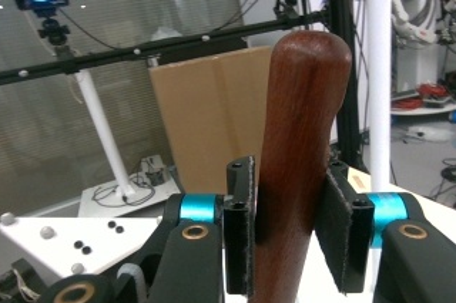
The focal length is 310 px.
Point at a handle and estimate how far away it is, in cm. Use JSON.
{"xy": [302, 107], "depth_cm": 8.2}
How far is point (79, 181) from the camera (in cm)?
261.2
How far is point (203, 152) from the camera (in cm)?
205.5
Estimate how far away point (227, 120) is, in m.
2.040
